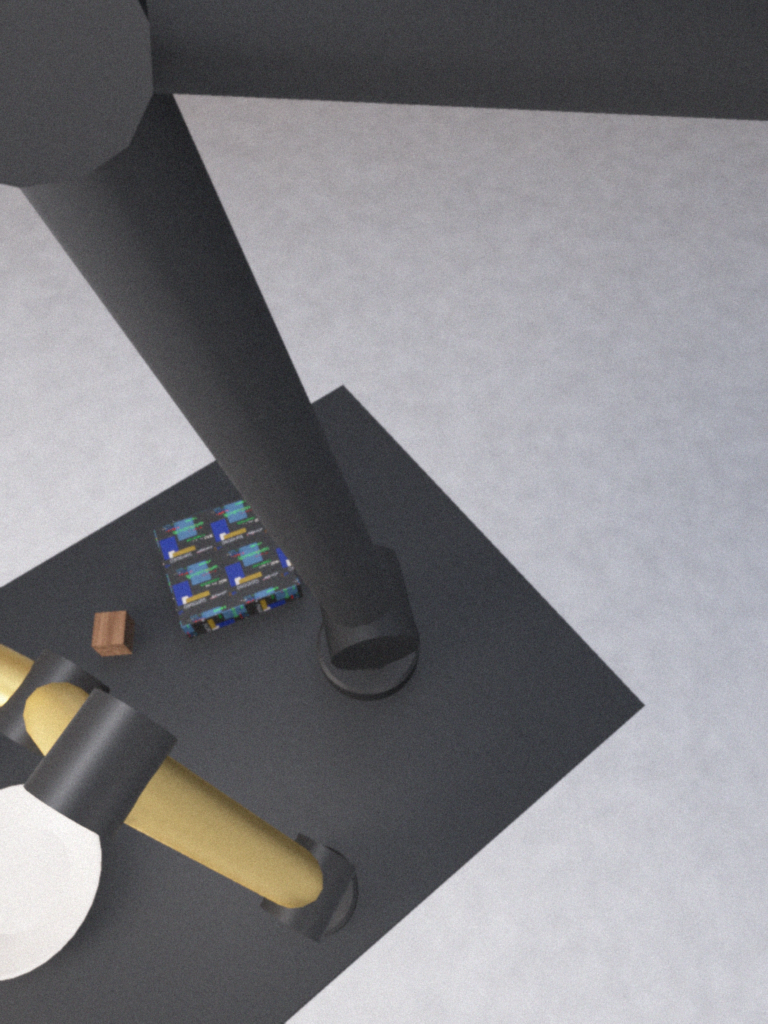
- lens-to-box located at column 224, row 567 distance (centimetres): 86.6
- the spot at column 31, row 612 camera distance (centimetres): 88.1
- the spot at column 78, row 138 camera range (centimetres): 23.0
